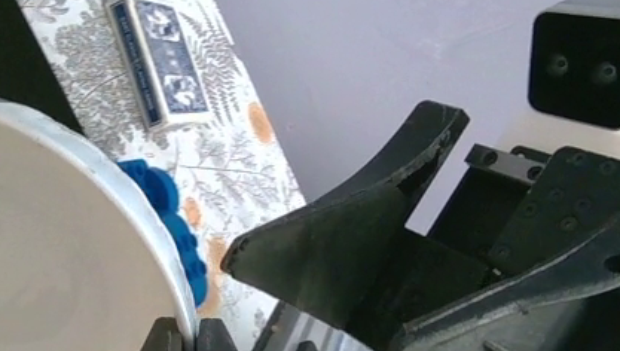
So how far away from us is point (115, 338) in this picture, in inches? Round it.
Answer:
~7 inches
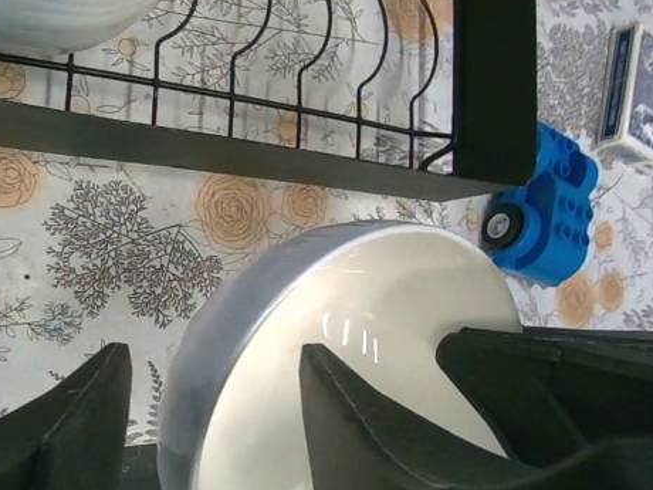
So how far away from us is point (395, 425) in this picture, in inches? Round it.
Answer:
~4 inches
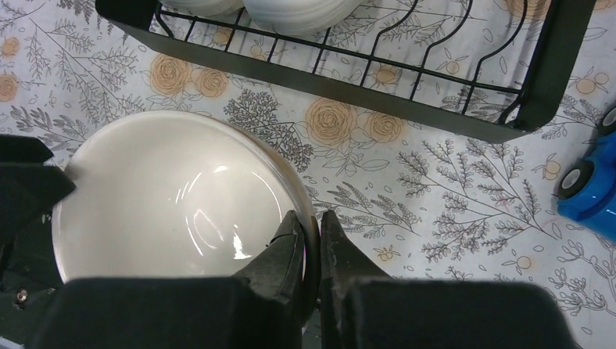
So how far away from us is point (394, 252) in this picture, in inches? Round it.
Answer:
~10 inches
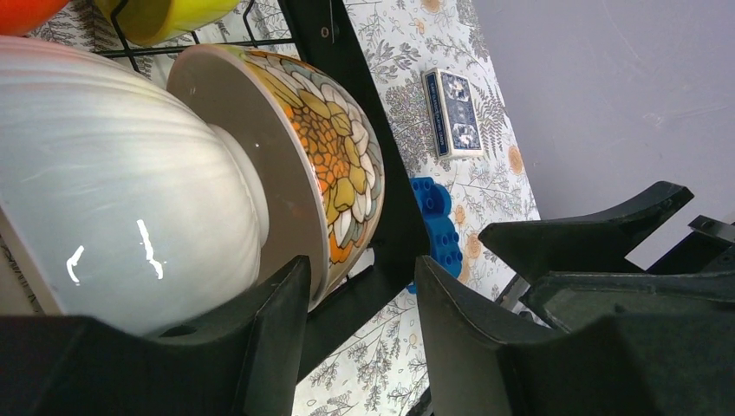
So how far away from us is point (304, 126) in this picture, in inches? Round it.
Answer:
~5 inches
